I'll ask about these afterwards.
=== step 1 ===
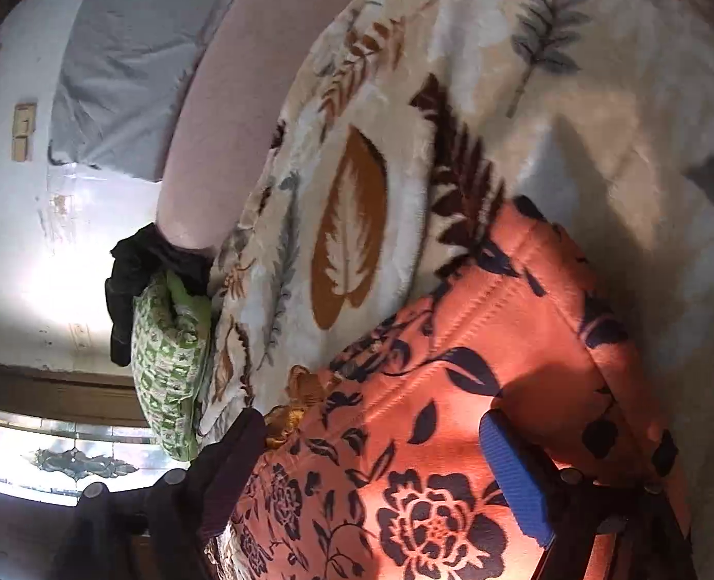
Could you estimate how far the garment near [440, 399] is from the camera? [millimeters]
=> 129
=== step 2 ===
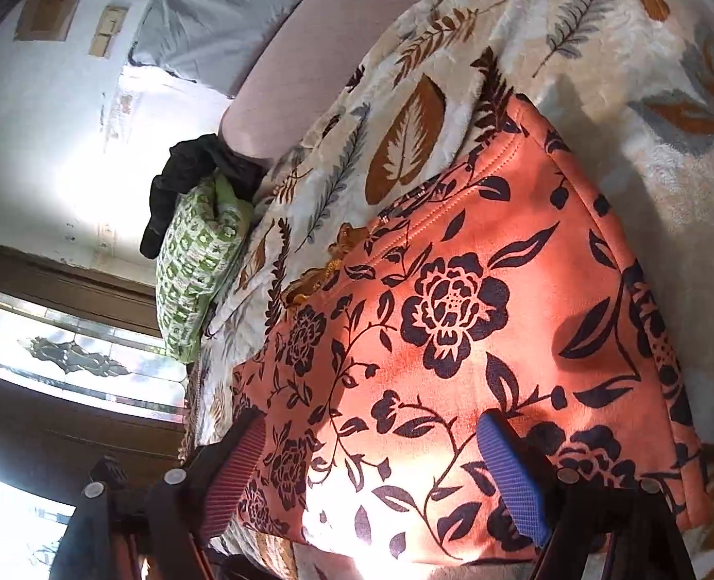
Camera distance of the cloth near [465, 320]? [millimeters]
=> 170
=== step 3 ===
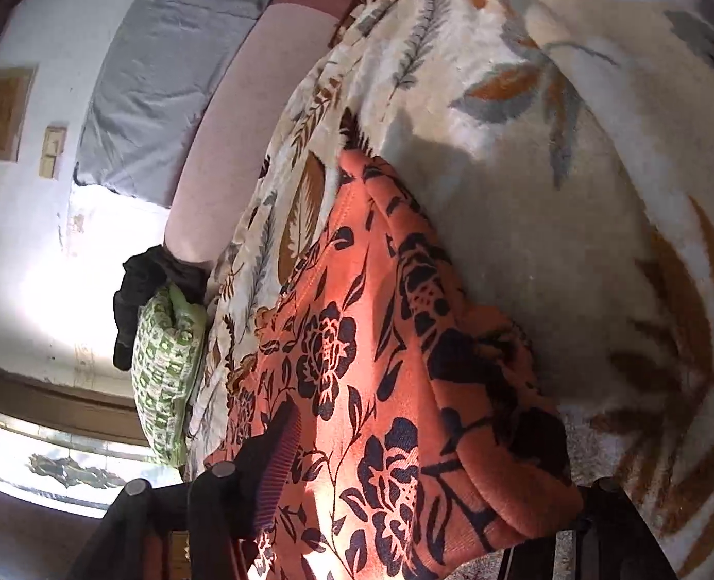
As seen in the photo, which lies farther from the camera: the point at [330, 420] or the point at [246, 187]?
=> point at [246, 187]
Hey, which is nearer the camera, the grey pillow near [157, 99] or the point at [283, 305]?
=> point at [283, 305]
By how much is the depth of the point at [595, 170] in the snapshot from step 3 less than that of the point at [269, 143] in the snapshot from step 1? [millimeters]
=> 344
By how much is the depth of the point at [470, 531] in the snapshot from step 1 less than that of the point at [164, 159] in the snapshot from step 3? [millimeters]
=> 525
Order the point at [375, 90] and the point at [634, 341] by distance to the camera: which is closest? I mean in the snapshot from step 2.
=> point at [634, 341]
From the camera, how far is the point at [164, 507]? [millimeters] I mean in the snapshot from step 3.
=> 60
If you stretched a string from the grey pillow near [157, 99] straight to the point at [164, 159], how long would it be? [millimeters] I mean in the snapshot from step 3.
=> 155
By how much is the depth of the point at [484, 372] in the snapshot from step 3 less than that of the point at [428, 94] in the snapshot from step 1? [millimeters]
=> 96
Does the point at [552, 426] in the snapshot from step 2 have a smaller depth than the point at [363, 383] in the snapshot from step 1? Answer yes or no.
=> Yes
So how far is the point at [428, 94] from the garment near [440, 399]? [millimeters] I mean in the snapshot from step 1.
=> 185
